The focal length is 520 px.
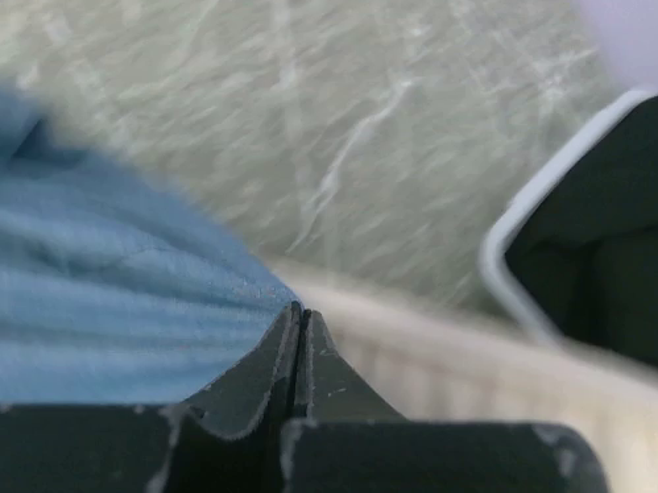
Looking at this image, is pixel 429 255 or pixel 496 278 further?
pixel 429 255

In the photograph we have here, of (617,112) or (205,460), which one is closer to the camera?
(205,460)

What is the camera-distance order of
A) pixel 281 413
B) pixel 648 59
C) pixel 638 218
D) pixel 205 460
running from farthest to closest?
pixel 648 59 → pixel 638 218 → pixel 281 413 → pixel 205 460

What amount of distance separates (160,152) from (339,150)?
174 millimetres

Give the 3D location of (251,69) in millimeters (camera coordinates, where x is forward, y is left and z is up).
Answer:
(523, 79, 179)

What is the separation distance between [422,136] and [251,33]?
0.206 m

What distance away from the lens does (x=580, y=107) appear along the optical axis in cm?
59.8

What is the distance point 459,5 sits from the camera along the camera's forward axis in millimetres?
594

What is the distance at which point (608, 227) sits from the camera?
40.9 centimetres

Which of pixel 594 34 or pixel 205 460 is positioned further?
pixel 594 34

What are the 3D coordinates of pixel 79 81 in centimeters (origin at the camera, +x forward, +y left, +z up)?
(48.5, 23.5, 15.6)

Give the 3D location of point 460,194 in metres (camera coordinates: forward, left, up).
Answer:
(0.541, -0.137, 0.054)

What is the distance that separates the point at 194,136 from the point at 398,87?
0.221 meters

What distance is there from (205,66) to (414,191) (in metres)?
0.244

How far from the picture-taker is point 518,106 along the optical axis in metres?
0.581

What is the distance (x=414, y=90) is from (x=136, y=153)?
293 millimetres

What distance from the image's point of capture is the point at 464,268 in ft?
1.719

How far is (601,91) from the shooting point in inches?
24.01

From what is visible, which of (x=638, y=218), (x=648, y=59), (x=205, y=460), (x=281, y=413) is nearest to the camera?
(x=205, y=460)

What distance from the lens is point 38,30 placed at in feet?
1.599

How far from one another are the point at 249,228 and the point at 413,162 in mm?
183

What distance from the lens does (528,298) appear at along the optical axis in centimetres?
41.8

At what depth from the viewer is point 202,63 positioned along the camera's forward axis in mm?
514
